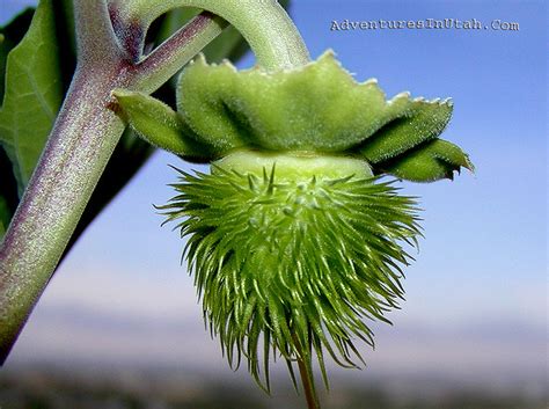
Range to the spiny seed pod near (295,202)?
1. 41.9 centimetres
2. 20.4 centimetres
2
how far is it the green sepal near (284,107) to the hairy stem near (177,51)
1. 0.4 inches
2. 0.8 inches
2
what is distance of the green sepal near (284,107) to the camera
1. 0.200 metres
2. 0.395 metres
1
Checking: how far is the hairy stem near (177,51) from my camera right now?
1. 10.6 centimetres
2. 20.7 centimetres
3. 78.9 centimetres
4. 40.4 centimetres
2
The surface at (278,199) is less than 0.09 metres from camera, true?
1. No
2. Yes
1
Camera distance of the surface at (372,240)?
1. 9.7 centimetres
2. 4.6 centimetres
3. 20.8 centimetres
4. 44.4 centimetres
3
